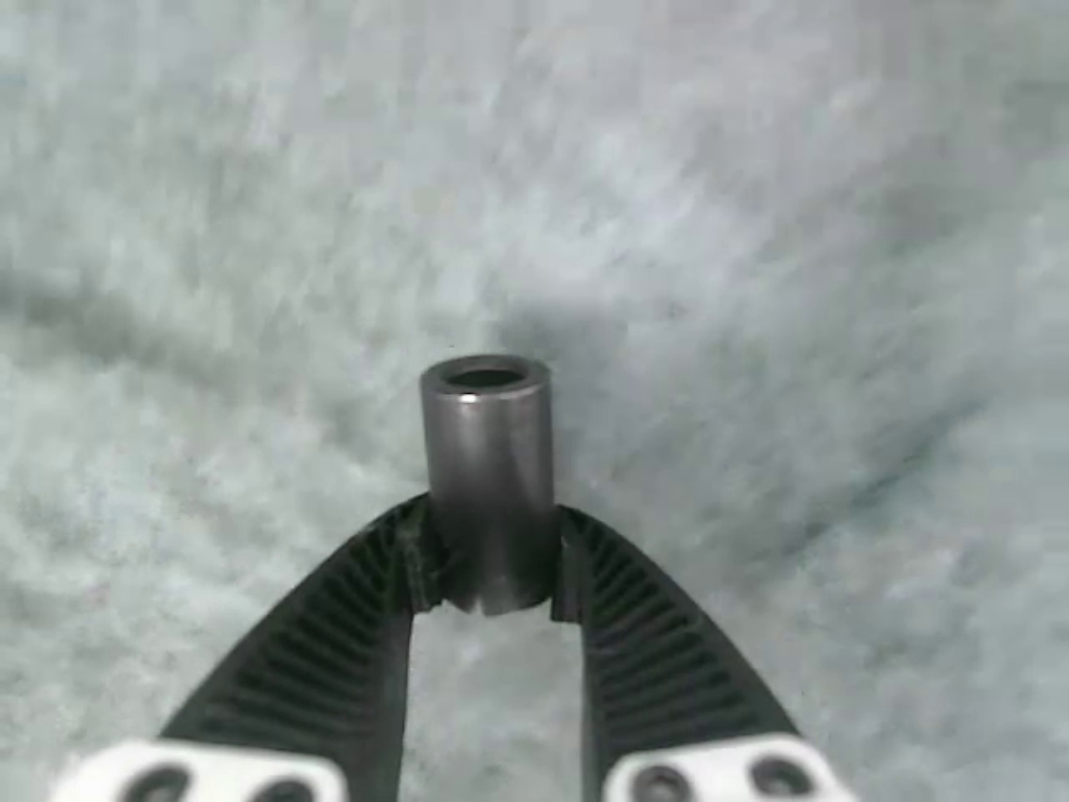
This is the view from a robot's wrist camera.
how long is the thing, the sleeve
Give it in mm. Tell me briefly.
Probably 38 millimetres.
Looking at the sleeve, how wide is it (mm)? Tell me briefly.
Probably around 18 millimetres.
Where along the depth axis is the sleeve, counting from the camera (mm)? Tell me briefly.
Maybe 103 millimetres.
